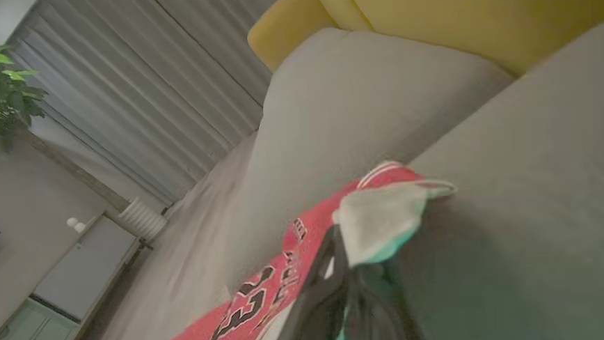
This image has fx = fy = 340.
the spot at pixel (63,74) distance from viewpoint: 140.2 in
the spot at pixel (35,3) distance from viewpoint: 129.8 in
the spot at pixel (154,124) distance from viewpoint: 149.2 in
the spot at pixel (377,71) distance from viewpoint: 27.1 in
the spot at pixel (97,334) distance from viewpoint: 95.3 in
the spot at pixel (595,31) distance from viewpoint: 11.3 in
